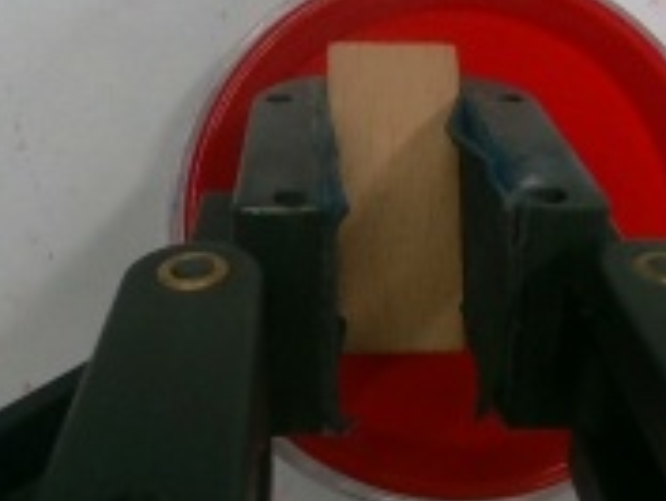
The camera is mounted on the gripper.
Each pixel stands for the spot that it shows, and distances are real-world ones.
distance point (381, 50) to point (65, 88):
0.055 m
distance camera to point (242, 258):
0.080 m
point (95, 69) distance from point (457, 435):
0.078 m
